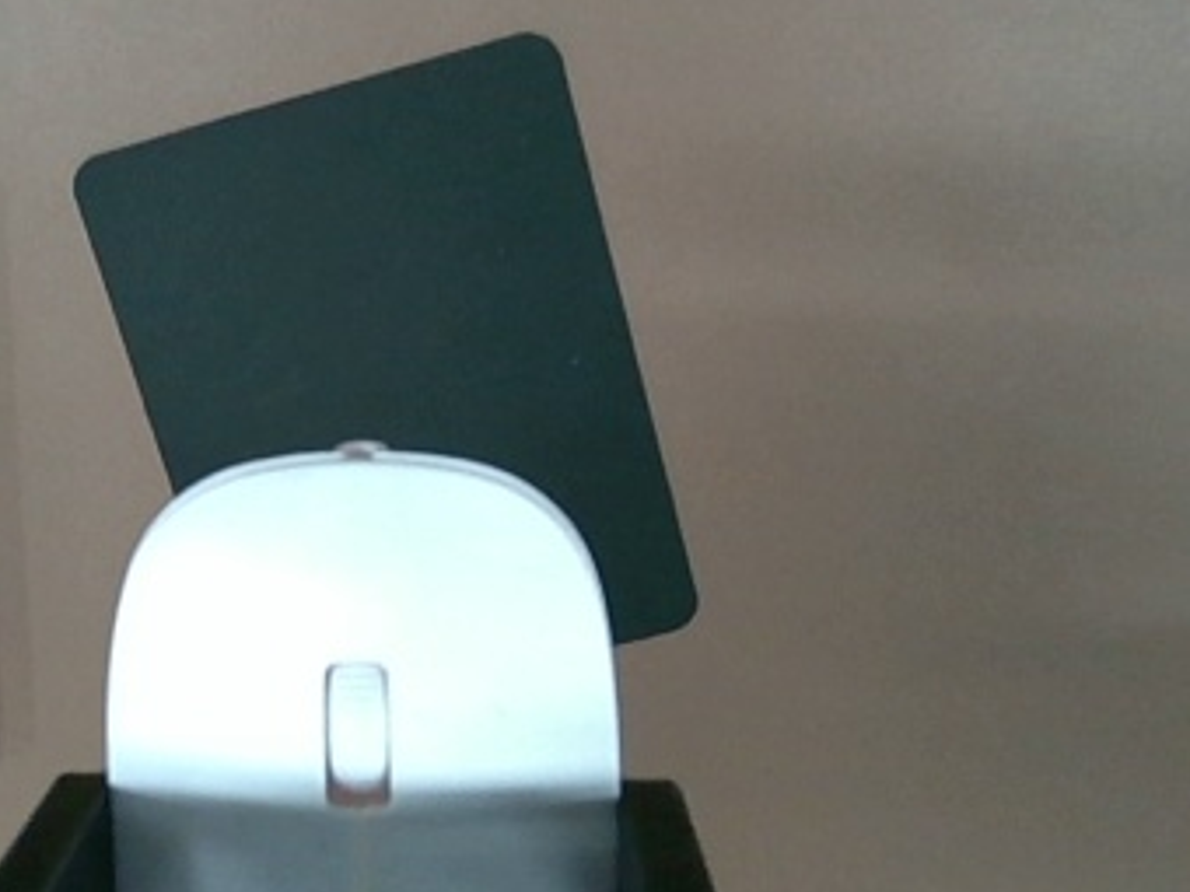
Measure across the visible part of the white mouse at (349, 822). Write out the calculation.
True size ≈ 5.4 cm
Endpoints: (117, 825), (614, 819)
Size in pixels = √((614 − 117)² + (825 − 819)²) = 497 px
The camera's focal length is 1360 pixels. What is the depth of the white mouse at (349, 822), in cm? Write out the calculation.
Depth = focal length × true size / size in pixels = 1360 × 5.4 / 497 = 14.8 cm
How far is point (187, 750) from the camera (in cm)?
14.5
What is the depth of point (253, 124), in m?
0.438
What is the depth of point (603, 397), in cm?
45.5
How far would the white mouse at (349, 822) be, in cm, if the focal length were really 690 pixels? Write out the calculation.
Depth = focal length × true size / size in pixels = 690 × 5.4 / 497 = 7.5 cm
